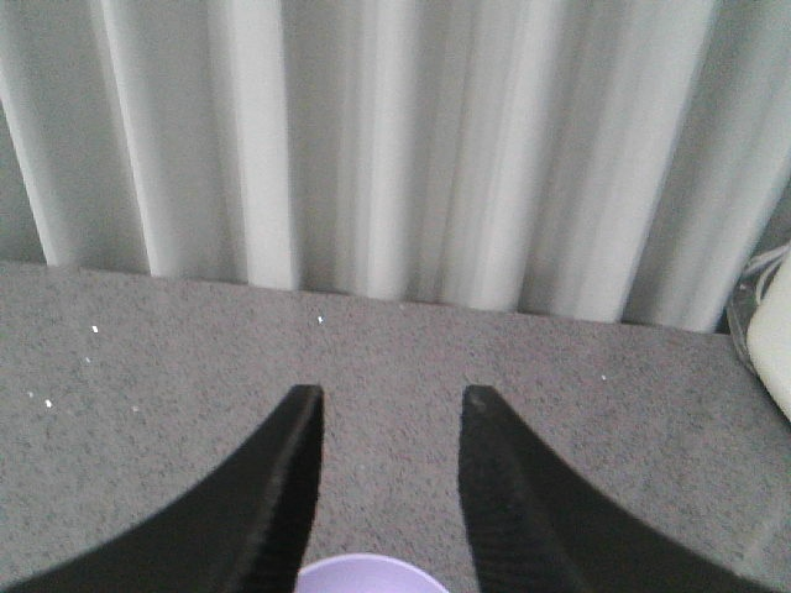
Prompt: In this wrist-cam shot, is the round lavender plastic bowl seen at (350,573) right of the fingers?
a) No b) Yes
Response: a

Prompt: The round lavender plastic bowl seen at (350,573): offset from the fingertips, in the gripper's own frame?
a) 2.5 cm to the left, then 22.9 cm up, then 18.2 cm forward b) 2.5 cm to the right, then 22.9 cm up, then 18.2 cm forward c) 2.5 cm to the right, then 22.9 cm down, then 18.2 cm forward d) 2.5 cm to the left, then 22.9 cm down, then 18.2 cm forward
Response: d

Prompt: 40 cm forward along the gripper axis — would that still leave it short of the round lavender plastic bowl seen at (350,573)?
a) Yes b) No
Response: b

